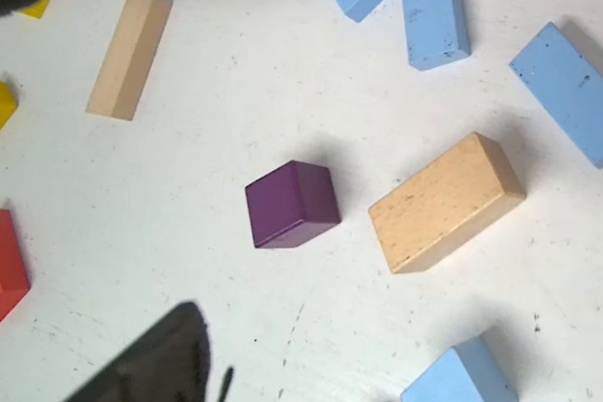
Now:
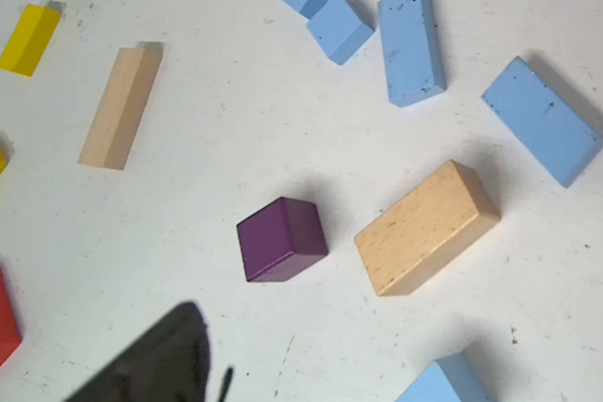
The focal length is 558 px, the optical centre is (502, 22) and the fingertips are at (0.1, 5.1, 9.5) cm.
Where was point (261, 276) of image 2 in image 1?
[270, 243]
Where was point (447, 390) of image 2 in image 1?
[464, 376]
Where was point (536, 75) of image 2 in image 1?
[570, 44]
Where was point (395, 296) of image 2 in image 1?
[411, 273]
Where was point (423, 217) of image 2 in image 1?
[443, 193]
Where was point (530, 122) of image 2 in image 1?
[563, 95]
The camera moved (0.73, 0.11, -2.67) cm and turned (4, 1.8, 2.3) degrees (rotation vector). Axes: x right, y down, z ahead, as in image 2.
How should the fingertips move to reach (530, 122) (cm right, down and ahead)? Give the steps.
Match in image 1: (563, 95)
Lens distortion: small
Corrected for the turn = (563, 95) rotated by (-4, -1.8, -2.3) degrees = (550, 133)
Shift in x = 550 − 530 = 20 px
Pixels from centre = 550 − 502 = 48 px
Depth = (focal length × move right − pixels from centre × move ahead) / shift = (558 × 0.73 − 48 × (-2.67)) / 20 = (407.34 − (-128.16)) / 20 = 535.5 / 20 = 26.8 cm
Right of the camera ≈ 1.4 cm
Down from the camera ≈ 4.5 cm
From the fingertips = (right, down, depth) − fingertips = (1.4, 4.5, 26.8) − (0.1, 5.1, 9.5) = (1.3, -0.6, 17.3) cm
Would the fingertips close on that exact spot? no
